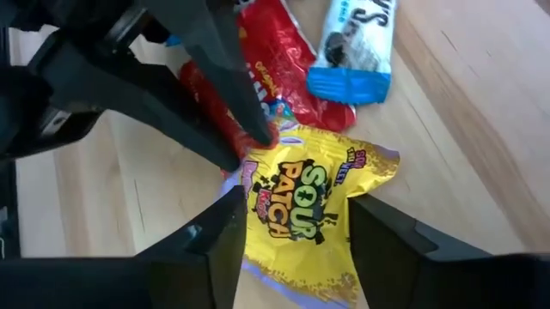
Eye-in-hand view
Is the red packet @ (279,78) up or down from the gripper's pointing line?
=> Up.
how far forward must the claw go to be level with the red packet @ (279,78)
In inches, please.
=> 1.5 inches.
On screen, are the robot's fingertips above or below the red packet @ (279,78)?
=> Below.
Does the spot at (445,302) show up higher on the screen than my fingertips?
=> No.
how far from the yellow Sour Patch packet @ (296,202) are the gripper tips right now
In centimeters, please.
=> 0.5 centimeters.
